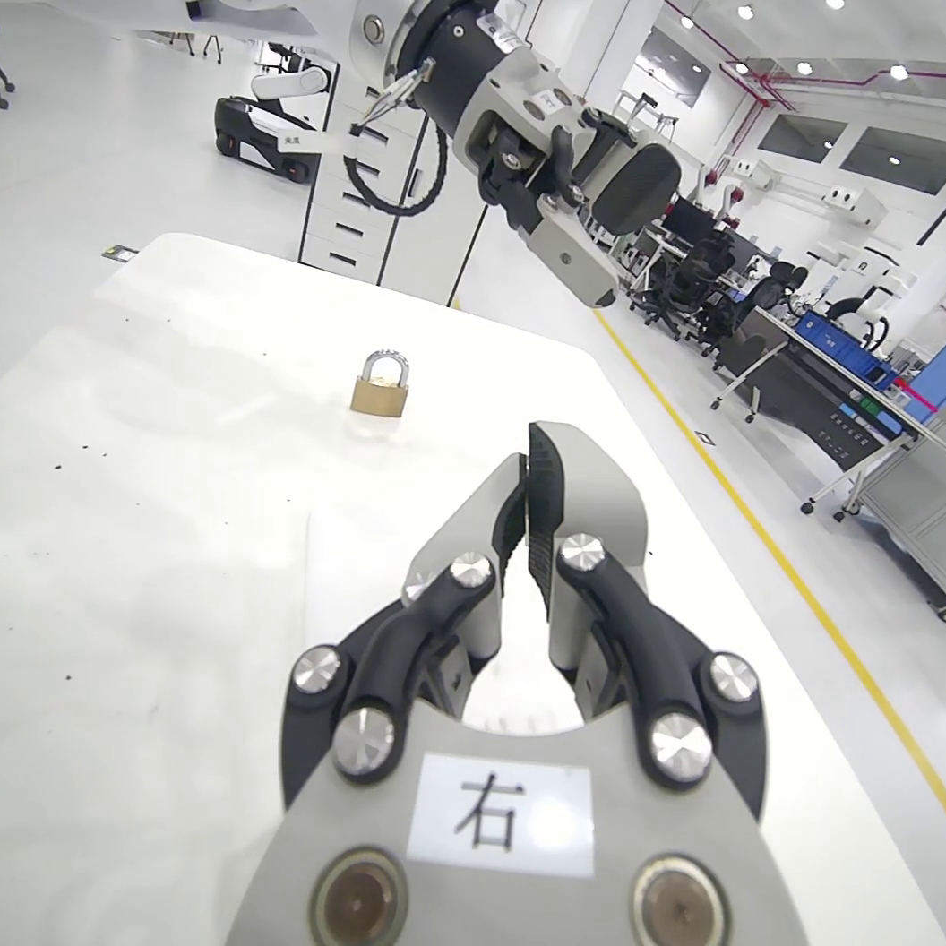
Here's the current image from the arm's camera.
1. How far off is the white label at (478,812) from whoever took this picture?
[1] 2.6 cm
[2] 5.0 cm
2
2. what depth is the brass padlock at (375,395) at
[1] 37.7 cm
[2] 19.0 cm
1
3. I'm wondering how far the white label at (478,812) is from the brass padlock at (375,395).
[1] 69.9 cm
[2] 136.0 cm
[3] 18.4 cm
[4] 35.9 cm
4
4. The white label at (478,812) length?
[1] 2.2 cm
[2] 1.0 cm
1
